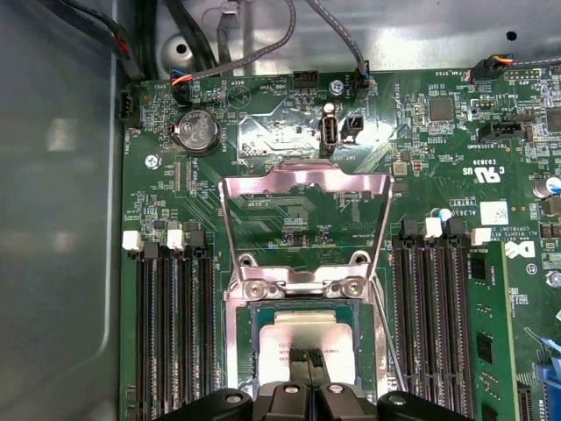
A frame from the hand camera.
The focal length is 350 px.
The spot at pixel (101, 246) is at a depth of 0.161 m.
In this photo, of the spot at pixel (88, 56) and the spot at pixel (4, 328), the one closer to the camera is the spot at pixel (4, 328).
In this image, the depth of the spot at pixel (146, 196) is roughly 0.175 m.
The spot at pixel (529, 269) sits 0.166 m from the camera.
In this image, the depth of the spot at pixel (203, 136) is roughly 0.171 m.
The spot at pixel (543, 157) is at a depth of 0.170 m.
